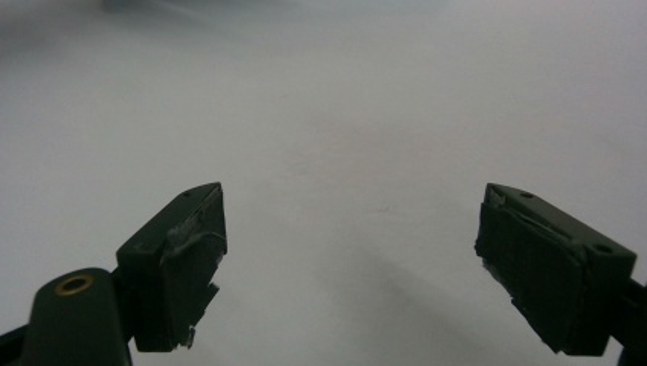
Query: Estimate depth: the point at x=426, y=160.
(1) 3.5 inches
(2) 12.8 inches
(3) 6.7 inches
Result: (3)
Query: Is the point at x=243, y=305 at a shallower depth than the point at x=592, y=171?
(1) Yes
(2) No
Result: (1)
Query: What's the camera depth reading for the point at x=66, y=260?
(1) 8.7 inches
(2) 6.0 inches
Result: (2)
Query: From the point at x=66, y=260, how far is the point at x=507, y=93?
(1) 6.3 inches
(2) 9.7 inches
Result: (2)
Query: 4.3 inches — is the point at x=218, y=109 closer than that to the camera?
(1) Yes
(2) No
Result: (2)
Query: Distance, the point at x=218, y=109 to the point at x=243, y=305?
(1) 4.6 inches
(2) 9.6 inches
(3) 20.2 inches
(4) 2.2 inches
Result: (1)
